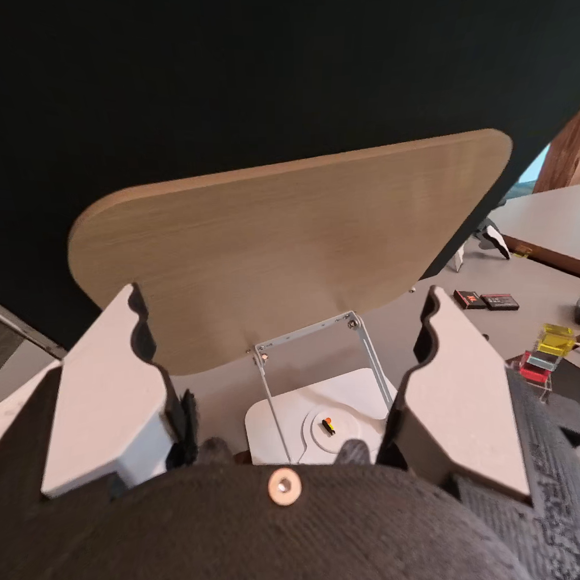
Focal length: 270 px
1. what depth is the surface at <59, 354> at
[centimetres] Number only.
21.0
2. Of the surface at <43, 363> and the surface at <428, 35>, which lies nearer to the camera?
surface at <428, 35>
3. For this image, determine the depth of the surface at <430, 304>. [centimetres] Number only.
11.7
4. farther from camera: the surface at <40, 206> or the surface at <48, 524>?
surface at <40, 206>
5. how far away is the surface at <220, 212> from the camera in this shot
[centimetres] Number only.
15.8
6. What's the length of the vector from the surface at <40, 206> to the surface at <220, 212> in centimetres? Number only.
8.2
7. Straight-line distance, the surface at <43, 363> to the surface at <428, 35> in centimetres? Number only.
72.9
